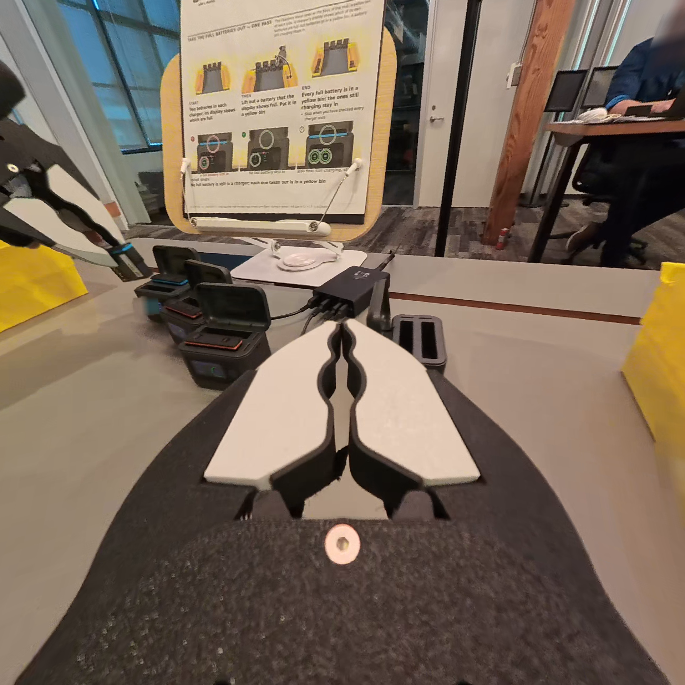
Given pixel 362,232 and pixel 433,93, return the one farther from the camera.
pixel 433,93
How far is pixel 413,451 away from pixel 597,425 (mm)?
252 millimeters
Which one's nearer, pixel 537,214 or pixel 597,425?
pixel 597,425
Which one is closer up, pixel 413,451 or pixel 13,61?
pixel 413,451
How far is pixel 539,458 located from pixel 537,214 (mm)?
3828 millimeters
